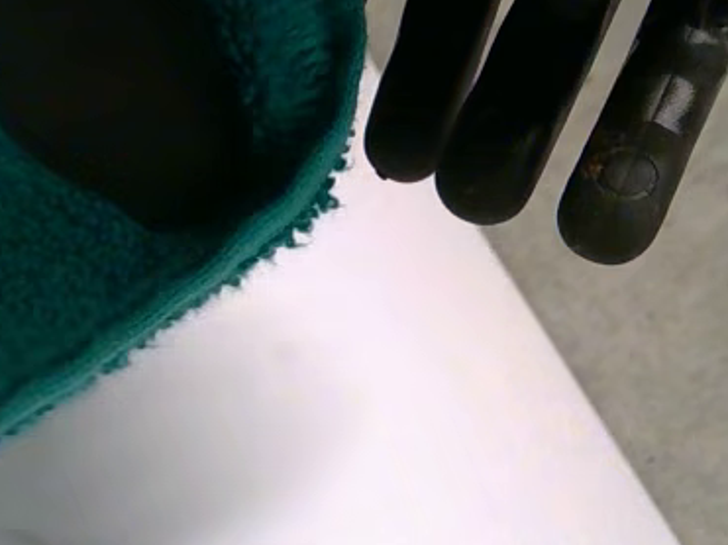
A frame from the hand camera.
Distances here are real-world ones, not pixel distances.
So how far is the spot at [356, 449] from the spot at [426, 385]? Just about 98 millimeters.
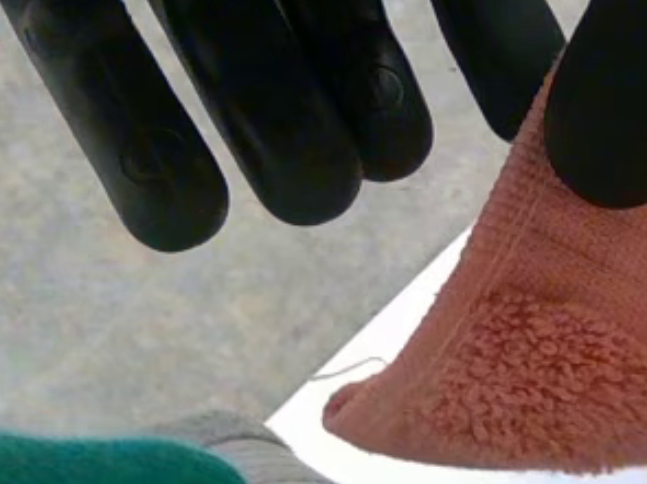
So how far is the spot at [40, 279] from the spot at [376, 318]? Just about 215 millimeters.
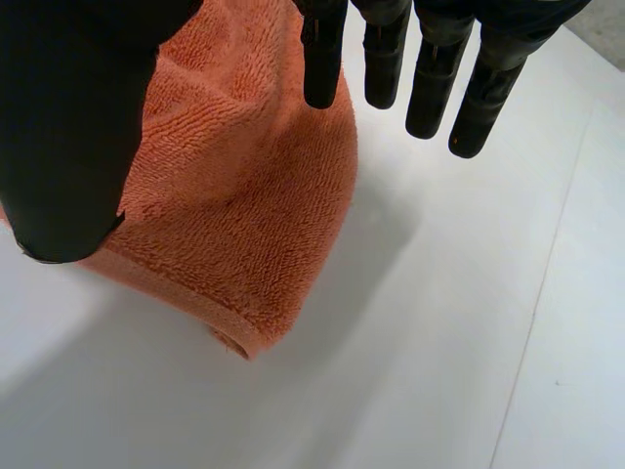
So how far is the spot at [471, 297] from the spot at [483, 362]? Just about 35 millimeters.
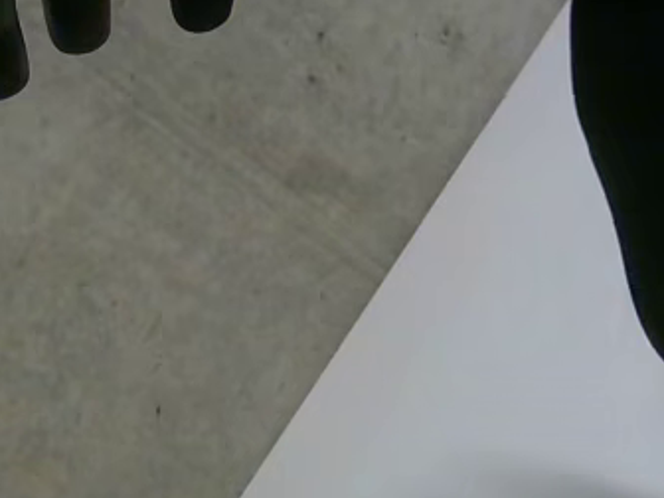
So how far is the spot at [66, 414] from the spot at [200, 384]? Just about 113 millimeters.
